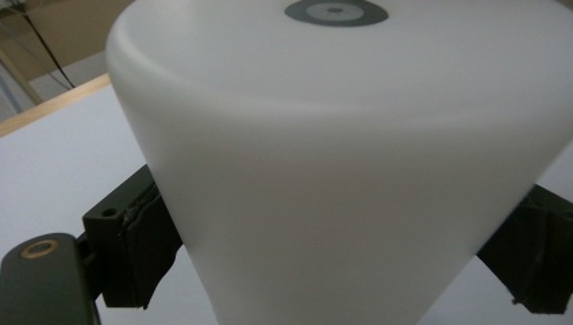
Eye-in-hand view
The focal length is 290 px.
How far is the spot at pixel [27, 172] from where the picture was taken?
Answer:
Roughly 26.1 cm from the viewpoint.
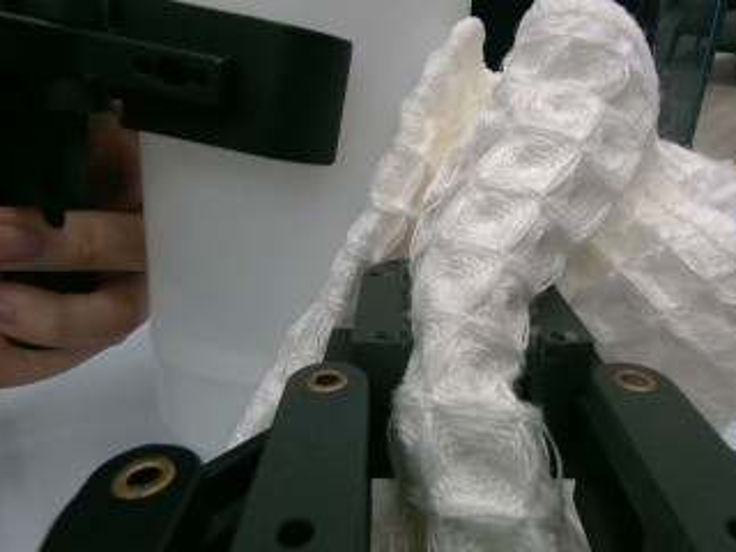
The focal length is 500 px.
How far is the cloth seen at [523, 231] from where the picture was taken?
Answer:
Roughly 8.2 cm from the viewpoint.
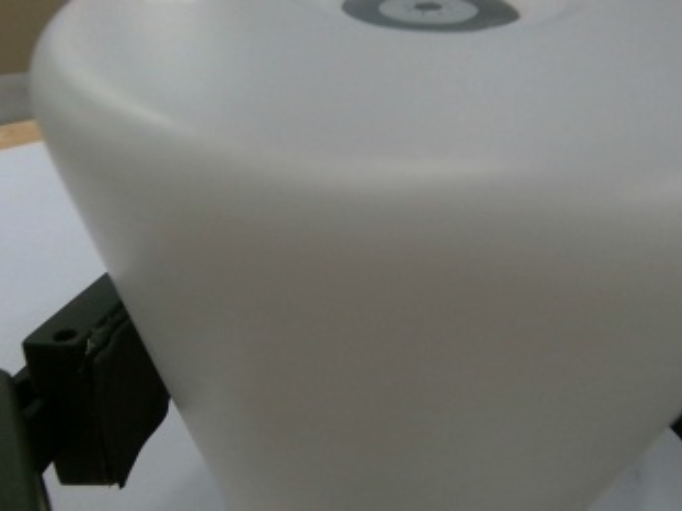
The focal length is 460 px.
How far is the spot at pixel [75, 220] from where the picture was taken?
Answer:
Roughly 30.1 cm from the viewpoint.
